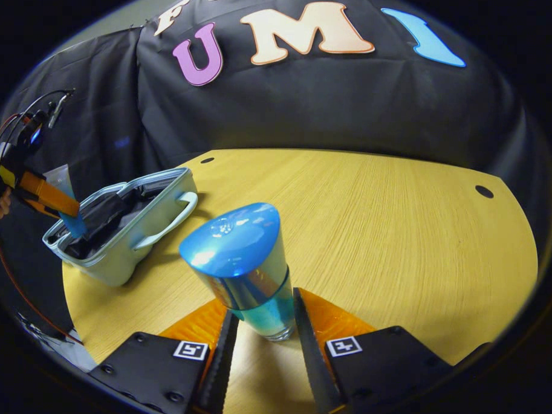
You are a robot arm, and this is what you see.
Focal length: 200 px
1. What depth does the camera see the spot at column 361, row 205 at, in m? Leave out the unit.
0.294
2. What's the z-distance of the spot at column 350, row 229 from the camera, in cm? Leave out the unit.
25.1
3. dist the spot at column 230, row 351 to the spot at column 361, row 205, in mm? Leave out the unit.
288
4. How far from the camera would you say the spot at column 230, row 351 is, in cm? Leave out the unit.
7.5
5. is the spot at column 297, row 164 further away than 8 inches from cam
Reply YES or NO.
YES
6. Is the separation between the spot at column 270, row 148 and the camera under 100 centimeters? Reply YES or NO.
YES
